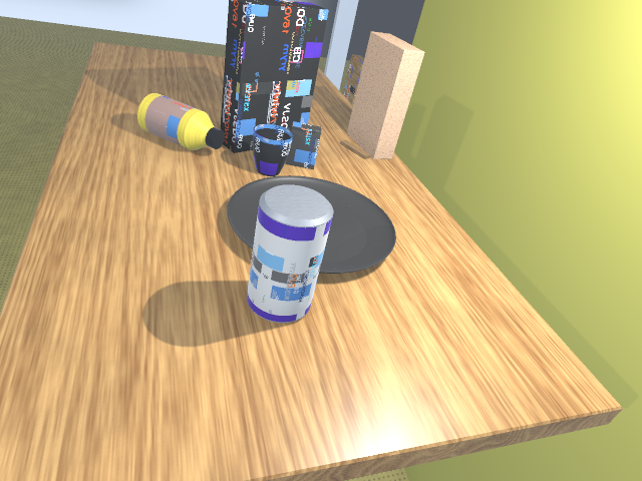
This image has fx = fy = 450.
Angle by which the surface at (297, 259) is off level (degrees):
90
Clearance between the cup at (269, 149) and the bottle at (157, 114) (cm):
5.0
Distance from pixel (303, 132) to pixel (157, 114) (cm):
21.8
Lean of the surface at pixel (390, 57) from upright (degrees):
0
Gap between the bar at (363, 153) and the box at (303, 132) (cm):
10.3
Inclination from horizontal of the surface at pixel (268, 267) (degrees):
90
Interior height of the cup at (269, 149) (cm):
6.1
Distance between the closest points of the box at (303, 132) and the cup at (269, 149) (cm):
1.1
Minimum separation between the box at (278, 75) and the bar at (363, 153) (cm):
6.8
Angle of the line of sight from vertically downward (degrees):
55
